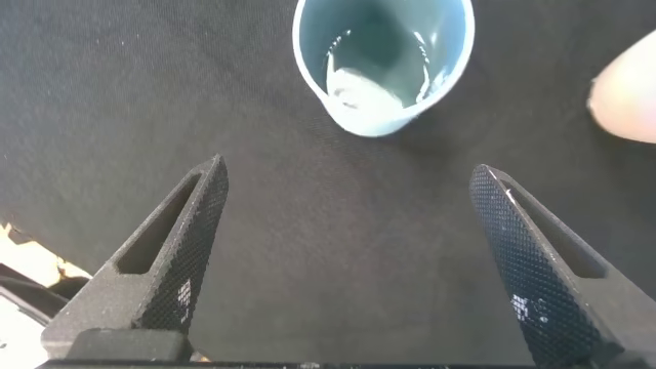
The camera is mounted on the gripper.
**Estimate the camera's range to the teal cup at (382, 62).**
22.9 centimetres.

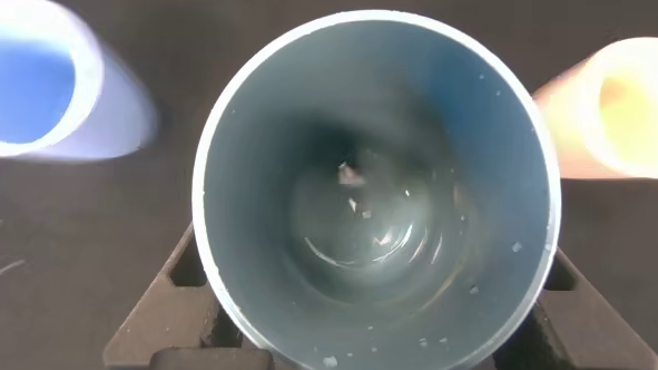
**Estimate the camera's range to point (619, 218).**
30.3 centimetres.

